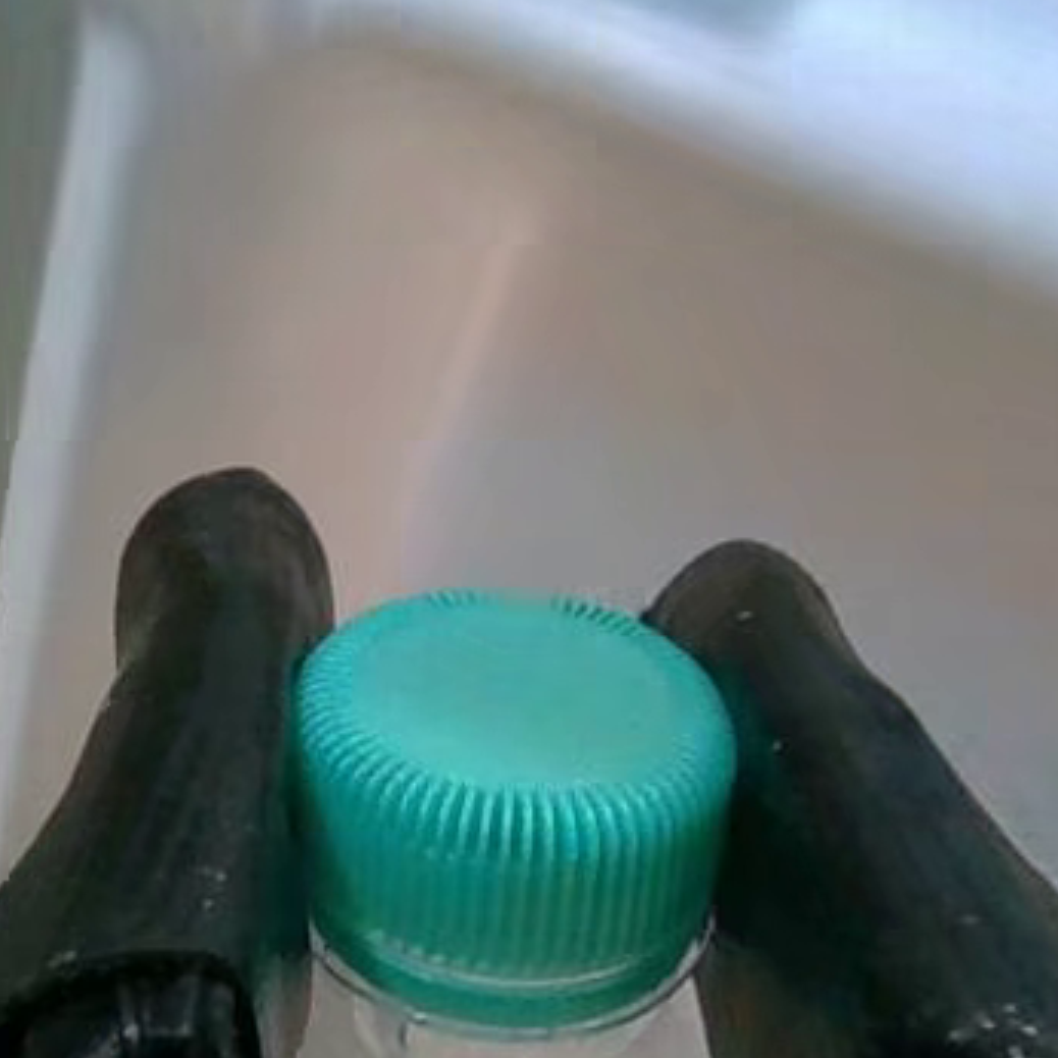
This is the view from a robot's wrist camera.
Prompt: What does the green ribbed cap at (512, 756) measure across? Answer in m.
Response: 0.026 m

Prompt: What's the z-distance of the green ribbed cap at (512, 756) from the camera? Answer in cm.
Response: 7.4 cm

